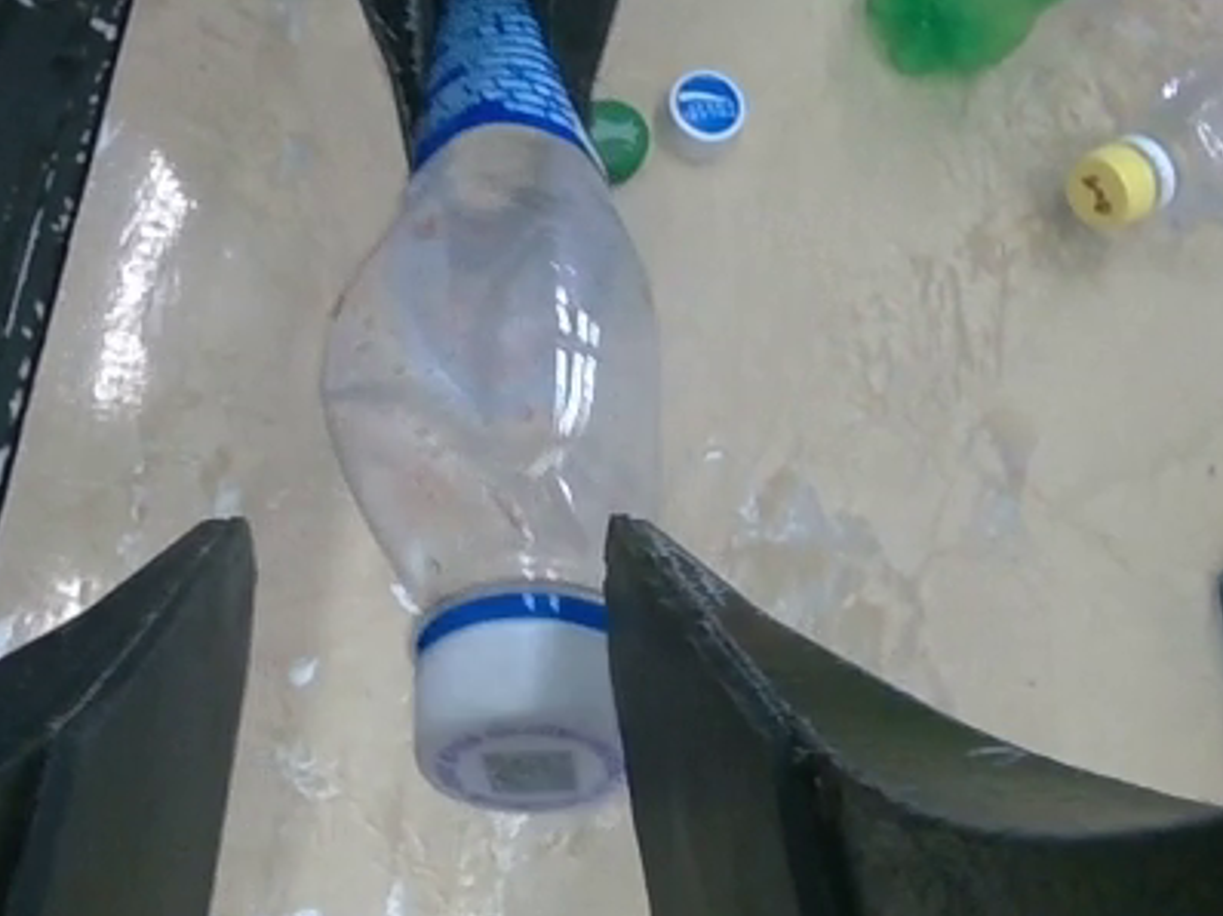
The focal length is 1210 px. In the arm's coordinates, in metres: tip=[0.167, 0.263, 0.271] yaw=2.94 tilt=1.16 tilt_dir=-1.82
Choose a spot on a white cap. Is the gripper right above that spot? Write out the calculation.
White cap: at (511, 683)
Spot straight below the gripper: (417, 558)
Gap right in the image ~ 0.009 m
Gap up in the image ~ -0.016 m
Image right, in the arm's axes = (cos(yaw), sin(yaw)) = (cos(2.94), sin(2.94)) = (-0.980, 0.200)
Image up, in the arm's axes = (-sin(yaw), cos(yaw)) = (-0.200, -0.980)
Move = gap right * image right + gap up * image up = 0.009 * (-0.980, 0.200) + (-0.016) * (-0.200, -0.980) = (-0.006, 0.017) m
New position = tip + move = (0.167, 0.263) + (-0.006, 0.017) = (0.161, 0.280) m
Distance to move = sqrt((-0.006)**2 + 0.017**2) = 0.018 m
Lined up (within 0.02 m)? 0.018 < 0.02, so yes
